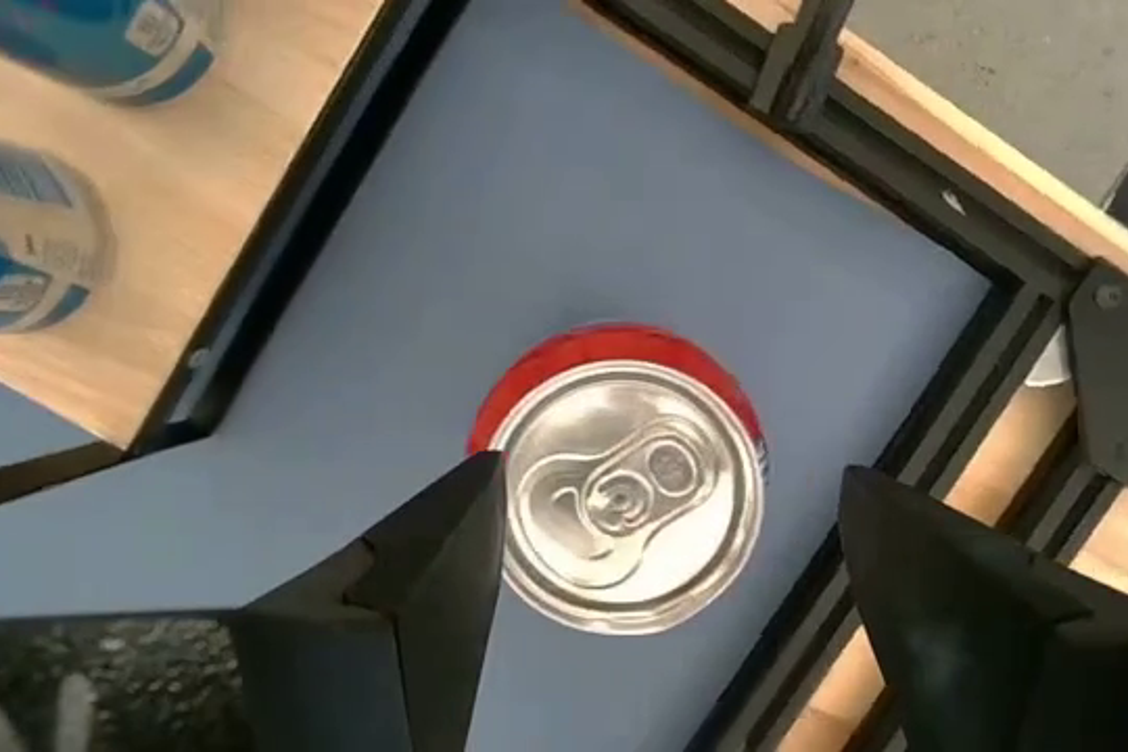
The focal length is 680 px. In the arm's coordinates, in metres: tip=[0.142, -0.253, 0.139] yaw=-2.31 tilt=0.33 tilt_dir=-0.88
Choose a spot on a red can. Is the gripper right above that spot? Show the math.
Red can: pixel (631, 502)
Spot straight below the gripper: (668, 477)
Offset right in the image ≈ -0.006 m
Offset up in the image ≈ -0.004 m
Image right, in the arm's axes = (cos(yaw), sin(yaw)) = (cos(-2.31), sin(-2.31)) = (-0.674, -0.739)
Image up, in the arm's axes = (-sin(yaw), cos(yaw)) = (0.739, -0.674)
Move = offset right × image right + offset up × image up = -0.006 × (-0.674, -0.739) + (-0.004) × (0.739, -0.674) = (0.001, 0.007) m
New position = tip + move = (0.142, -0.253) + (0.001, 0.007) = (0.143, -0.246) m
Length of the move = √(0.001² + 0.007²) = 0.007 m
Lined up (within 0.02 m)? 0.007 < 0.02, so yes
